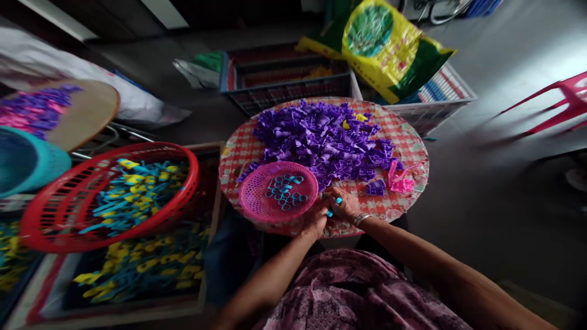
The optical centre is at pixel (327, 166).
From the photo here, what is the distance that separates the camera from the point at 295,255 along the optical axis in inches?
12.36

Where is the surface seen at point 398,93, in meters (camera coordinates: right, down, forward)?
(0.483, -0.656, 0.998)

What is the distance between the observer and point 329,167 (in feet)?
1.60

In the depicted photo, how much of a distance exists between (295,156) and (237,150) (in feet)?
0.84

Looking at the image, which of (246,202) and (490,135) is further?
(490,135)

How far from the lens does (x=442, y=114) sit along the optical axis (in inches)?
36.18

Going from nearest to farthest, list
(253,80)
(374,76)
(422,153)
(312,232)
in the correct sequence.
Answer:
(312,232) < (422,153) < (374,76) < (253,80)

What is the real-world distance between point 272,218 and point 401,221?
463 millimetres

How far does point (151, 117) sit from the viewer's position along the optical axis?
109.1 cm

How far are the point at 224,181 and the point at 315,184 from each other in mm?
356

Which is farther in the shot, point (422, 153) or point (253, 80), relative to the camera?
point (253, 80)

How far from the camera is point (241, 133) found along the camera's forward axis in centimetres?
62.0

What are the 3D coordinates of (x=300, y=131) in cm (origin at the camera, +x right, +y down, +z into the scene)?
(-10.0, -16.8, 53.5)

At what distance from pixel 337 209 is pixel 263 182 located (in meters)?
0.28

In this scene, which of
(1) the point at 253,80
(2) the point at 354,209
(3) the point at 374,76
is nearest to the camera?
(2) the point at 354,209

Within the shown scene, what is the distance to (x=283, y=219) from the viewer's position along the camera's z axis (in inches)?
15.11

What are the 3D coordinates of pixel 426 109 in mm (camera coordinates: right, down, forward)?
(569, -437, 852)

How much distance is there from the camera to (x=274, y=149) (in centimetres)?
55.8

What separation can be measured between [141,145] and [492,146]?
2356mm

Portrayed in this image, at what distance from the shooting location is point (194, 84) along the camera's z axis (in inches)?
52.85

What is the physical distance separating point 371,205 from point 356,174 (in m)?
0.13

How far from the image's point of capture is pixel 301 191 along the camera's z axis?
49.5cm

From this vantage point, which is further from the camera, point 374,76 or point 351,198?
point 374,76
